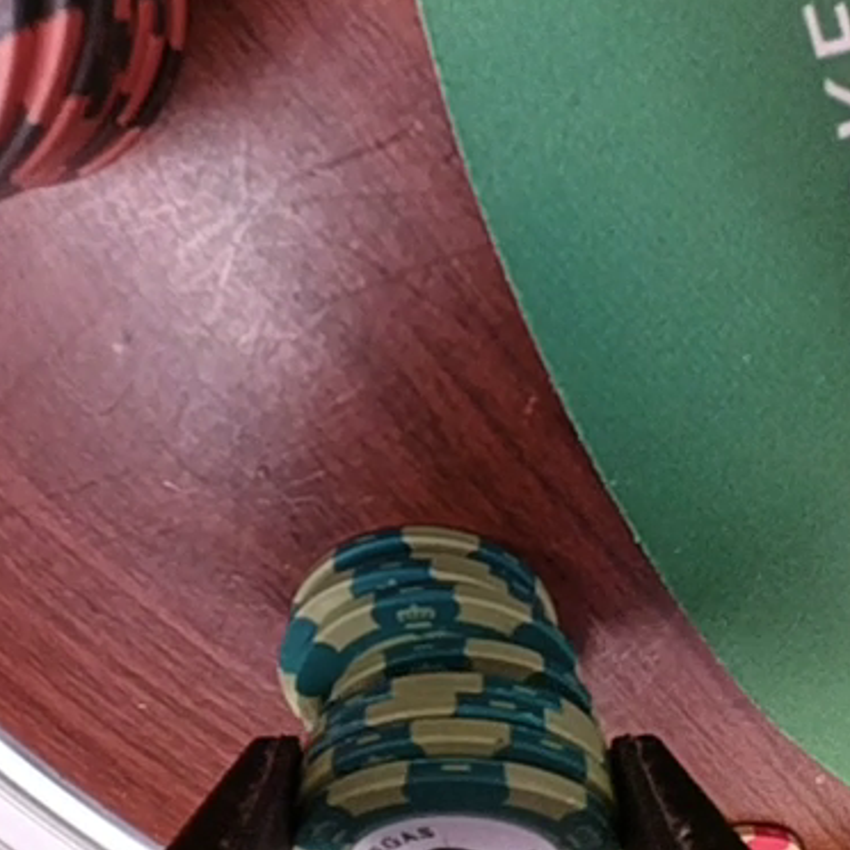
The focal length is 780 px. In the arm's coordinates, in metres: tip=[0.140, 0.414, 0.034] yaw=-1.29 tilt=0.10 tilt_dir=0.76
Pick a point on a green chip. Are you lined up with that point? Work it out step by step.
Green chip: at (428, 837)
Spot straight below the gripper: (455, 779)
Error right in the image: about -0.002 m
Error up in the image: about 0.009 m (as if seen from straight overhead; perspective puts the point's pixel below the landing spot)
Image right, in the arm's axes = (cos(yaw), sin(yaw)) = (cos(-1.29), sin(-1.29)) = (0.277, -0.961)
Image up, in the arm's axes = (-sin(yaw), cos(yaw)) = (0.961, 0.277)
Move = error right * image right + error up * image up = -0.002 * (0.277, -0.961) + 0.009 * (0.961, 0.277) = (0.008, 0.004) m
New position = tip + move = (0.140, 0.414) + (0.008, 0.004) = (0.148, 0.418) m
Distance to move = sqrt(0.008^2 + 0.004^2) = 0.009 m
Lined up (within 0.02 m)? 0.009 < 0.02, so yes
